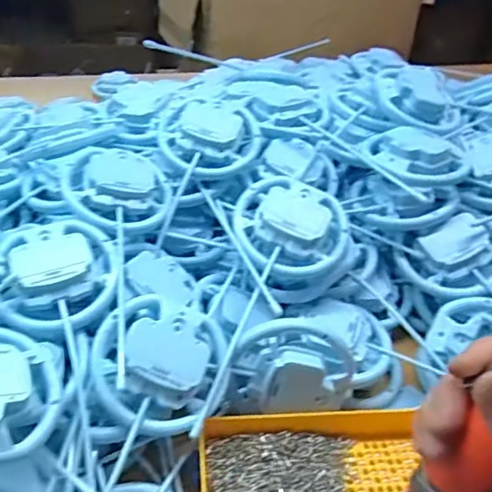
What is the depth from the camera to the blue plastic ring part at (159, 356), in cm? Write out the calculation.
Opposite edges: (169, 302), (125, 427)
Actual size parallel to the image plane ≈ 10.1 cm
Size in pixels = sqrt((169 - 125)^2 + (427 - 302)^2) = 133 px
Focal length ≈ 510 px
Distance = focal length * actual size / size in pixels = 510 * 10.1 / 133 = 38.7 cm
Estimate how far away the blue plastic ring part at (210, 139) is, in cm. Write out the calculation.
Opposite edges: (156, 140), (263, 140)
Actual size parallel to the image plane ≈ 10.8 cm
Size in pixels = 263 - 156 = 107 px
Distance = focal length * actual size / size in pixels = 510 * 10.8 / 107 = 51.5 cm
